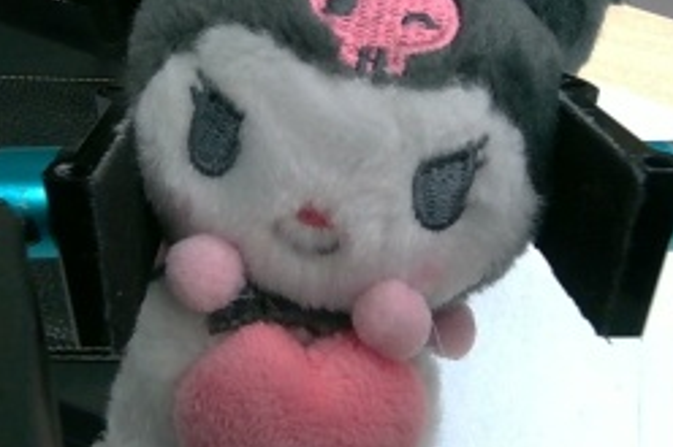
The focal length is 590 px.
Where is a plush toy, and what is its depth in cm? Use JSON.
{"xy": [378, 1], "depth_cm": 8.8}
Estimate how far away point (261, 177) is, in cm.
8.6
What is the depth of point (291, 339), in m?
0.084
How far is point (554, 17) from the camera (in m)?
0.104
